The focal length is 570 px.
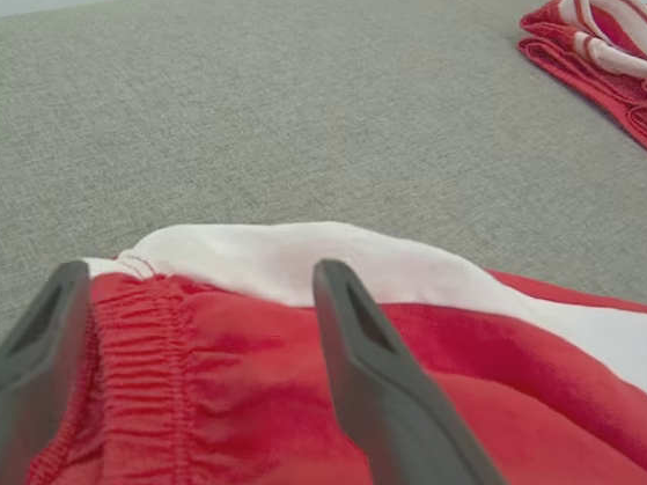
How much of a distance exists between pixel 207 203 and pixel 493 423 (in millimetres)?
108

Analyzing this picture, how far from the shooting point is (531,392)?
0.534 ft

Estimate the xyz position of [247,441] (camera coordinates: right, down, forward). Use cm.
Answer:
(-1.5, 3.9, 11.1)

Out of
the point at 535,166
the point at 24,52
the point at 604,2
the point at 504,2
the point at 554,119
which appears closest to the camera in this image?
the point at 24,52

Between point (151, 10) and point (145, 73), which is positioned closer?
point (145, 73)

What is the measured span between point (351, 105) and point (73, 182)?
136mm

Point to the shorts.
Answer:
[255, 467]

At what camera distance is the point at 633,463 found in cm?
14.9

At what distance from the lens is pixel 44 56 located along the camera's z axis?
0.23 m

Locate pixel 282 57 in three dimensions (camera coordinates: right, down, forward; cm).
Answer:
(-2.0, -9.3, 28.1)

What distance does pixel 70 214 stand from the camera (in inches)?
6.69

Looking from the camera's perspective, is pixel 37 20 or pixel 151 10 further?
pixel 151 10

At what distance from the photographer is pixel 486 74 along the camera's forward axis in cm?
33.1

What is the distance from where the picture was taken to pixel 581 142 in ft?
1.01

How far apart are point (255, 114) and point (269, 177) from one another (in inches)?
1.60

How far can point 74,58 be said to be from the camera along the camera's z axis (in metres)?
0.23

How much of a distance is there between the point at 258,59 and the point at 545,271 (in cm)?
15.6

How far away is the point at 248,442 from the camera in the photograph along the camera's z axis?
11.1 centimetres
